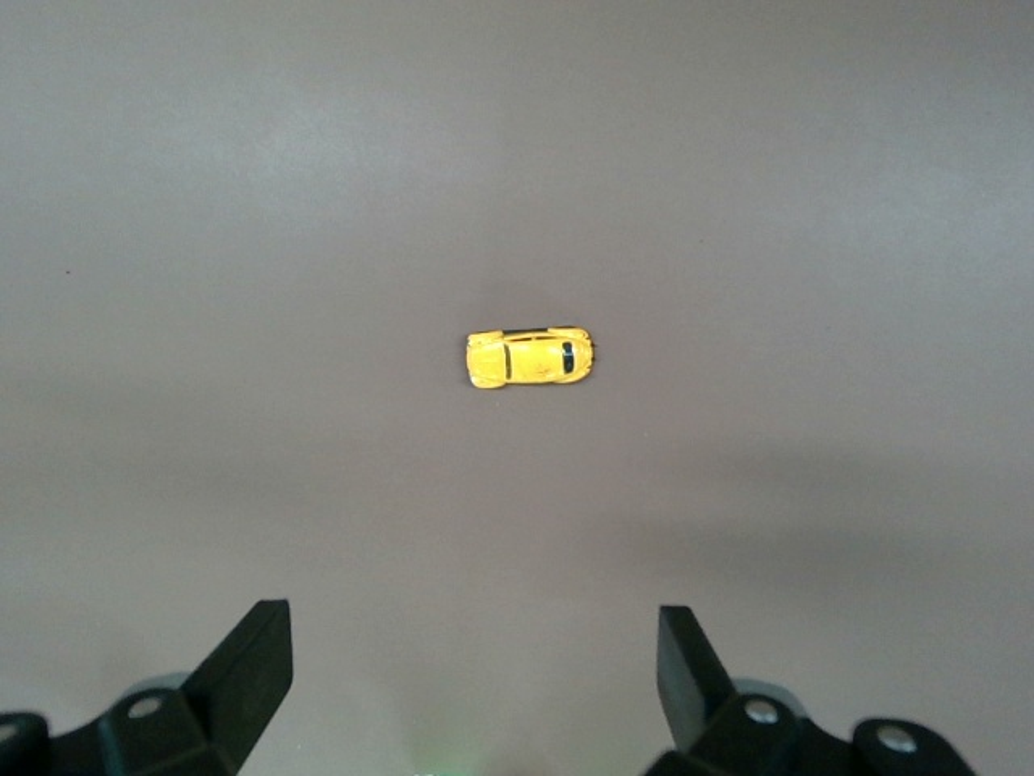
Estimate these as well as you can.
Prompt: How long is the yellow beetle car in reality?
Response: 10.4 cm

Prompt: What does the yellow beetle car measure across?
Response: 4.4 cm

